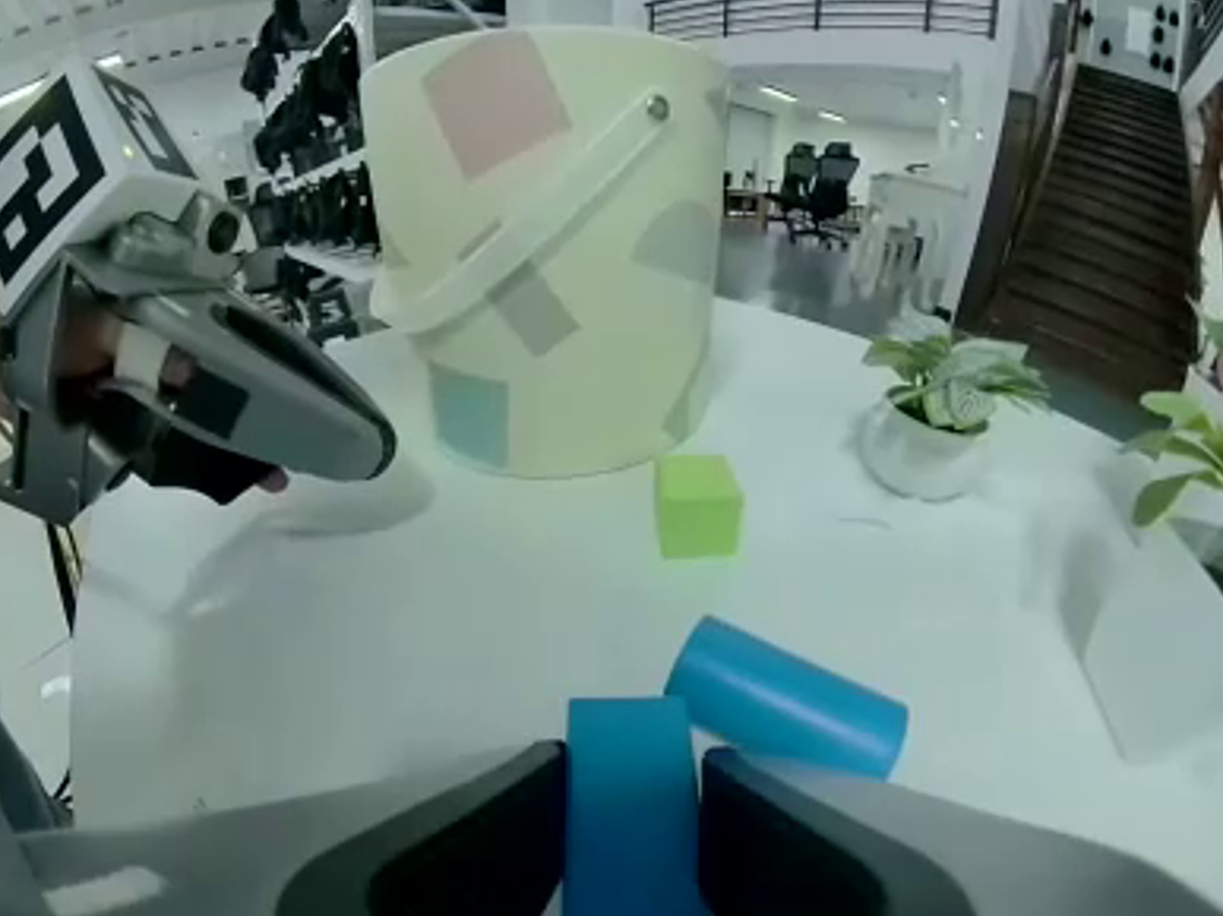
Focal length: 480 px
[request] I'm about to grab the green cube. How wide is it? No need to be exact.
[reply] 0.03 m.
[request] How far back from the lens is the green cube? No need to be exact.
[reply] 0.17 m.
